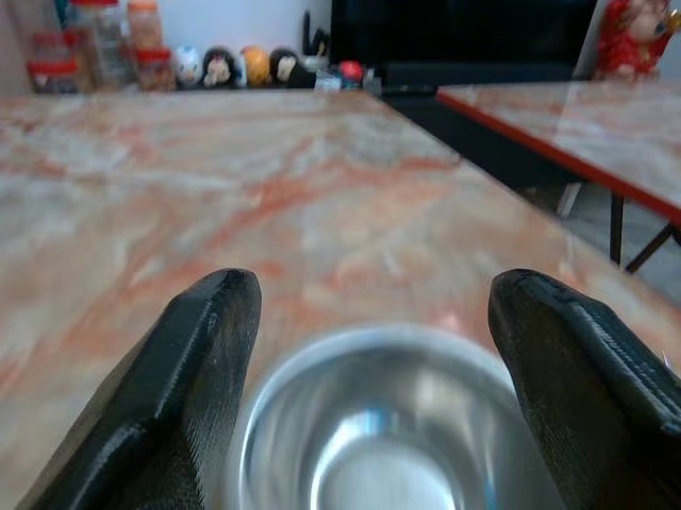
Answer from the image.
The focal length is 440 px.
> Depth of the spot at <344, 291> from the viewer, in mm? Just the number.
289
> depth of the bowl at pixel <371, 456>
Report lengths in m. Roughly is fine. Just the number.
0.18
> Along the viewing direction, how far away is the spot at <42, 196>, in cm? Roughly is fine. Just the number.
38
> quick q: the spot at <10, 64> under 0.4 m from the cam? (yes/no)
No.
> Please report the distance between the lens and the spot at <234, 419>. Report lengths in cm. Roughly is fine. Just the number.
9
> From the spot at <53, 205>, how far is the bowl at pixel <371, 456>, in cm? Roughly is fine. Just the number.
35
